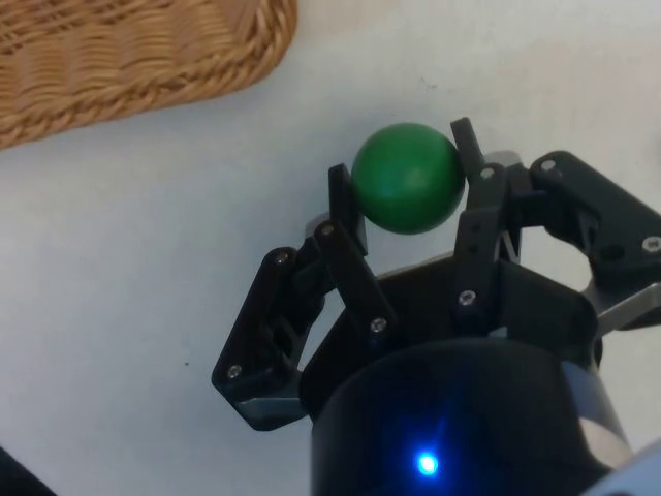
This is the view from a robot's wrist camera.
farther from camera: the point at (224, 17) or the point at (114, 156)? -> the point at (114, 156)
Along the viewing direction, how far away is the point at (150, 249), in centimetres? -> 36.6 cm
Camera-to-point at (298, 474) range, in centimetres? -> 48.7 cm
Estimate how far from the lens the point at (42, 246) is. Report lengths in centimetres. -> 36.6 cm
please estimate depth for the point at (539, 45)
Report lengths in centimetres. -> 29.4 cm
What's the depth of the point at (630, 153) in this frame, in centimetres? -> 32.6 cm
